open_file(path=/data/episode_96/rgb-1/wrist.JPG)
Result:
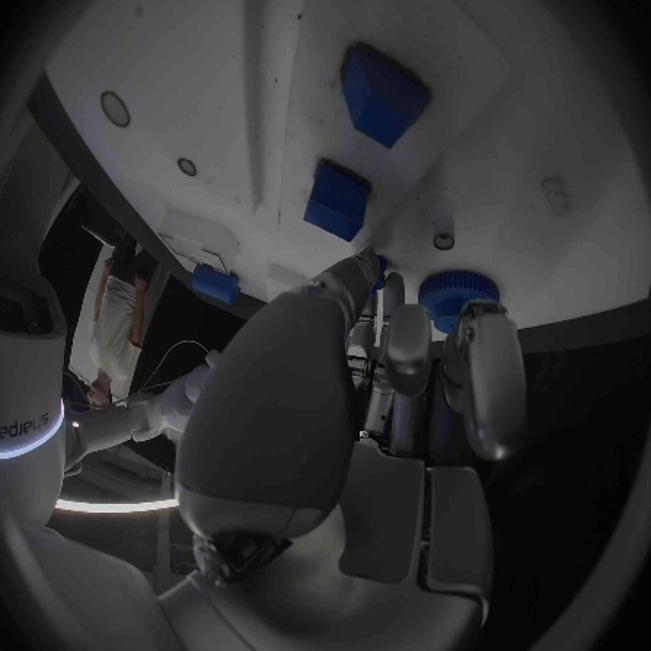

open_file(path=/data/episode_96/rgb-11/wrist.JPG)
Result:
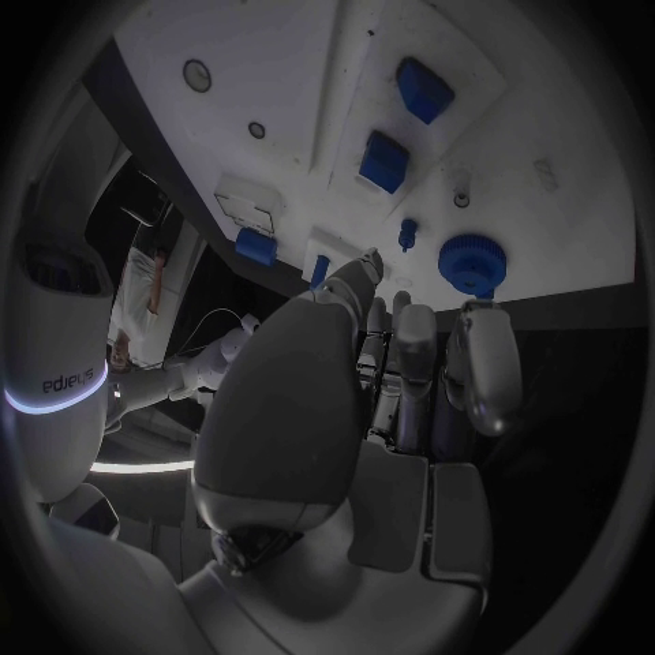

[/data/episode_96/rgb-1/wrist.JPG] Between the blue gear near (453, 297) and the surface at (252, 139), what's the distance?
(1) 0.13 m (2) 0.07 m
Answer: 1
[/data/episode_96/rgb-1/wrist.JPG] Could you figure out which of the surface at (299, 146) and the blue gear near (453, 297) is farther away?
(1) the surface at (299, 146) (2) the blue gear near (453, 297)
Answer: 2
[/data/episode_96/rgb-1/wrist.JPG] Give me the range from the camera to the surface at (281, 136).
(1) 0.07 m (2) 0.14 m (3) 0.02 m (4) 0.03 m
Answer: 1
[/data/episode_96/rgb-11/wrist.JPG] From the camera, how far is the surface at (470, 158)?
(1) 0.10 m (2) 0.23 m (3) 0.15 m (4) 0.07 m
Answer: 4
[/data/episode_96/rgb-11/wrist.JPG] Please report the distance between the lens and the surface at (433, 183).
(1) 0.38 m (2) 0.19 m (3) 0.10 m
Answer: 3
